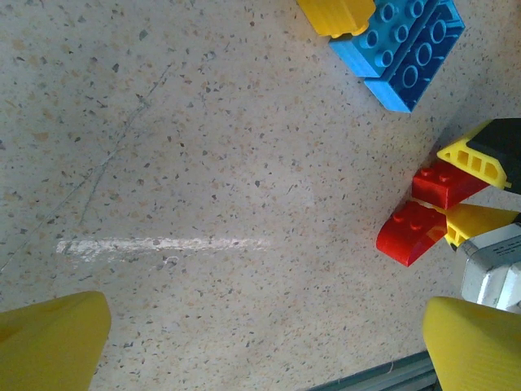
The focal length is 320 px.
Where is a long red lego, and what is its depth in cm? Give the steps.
Pixel: (415, 227)
Opposite edges: (386, 253), (435, 210)
Size in the image = sqrt((435 - 386)^2 + (253 - 210)^2) = 65 px
Real size: about 5.1 cm
Distance from the camera = focal length * real size / size in the image = 320 * 5.1 / 65 = 25.1 cm
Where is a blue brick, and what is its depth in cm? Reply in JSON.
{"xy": [404, 81], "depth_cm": 19.4}
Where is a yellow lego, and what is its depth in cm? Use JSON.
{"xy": [334, 18], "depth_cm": 15.6}
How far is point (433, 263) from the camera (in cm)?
32.2
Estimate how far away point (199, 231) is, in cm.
18.4
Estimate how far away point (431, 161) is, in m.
0.27
